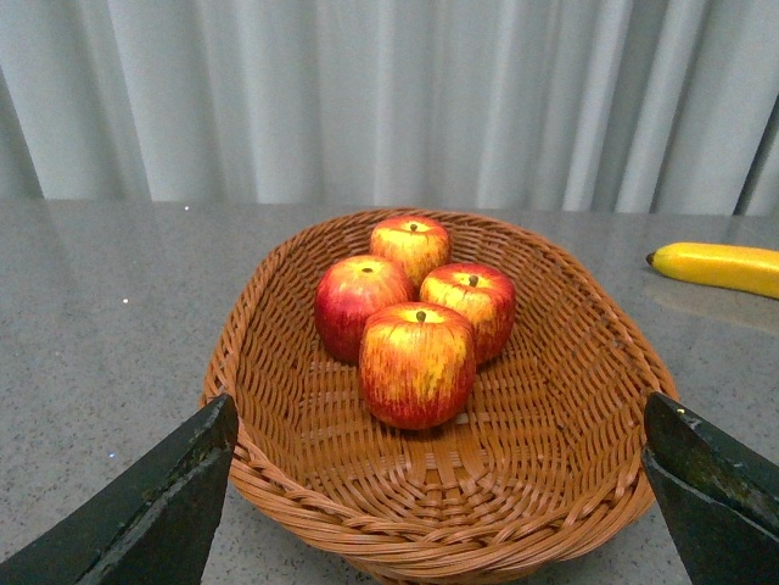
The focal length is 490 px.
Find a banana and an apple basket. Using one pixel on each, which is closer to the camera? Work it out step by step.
Banana: at (715, 265), depth ≈ 45.8 cm
Apple basket: at (526, 482), depth ≈ 25.0 cm
Compare the depths: 25.0 < 45.8
Answer: apple basket
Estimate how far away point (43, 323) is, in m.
0.40
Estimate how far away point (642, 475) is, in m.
0.19
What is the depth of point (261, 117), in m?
0.62
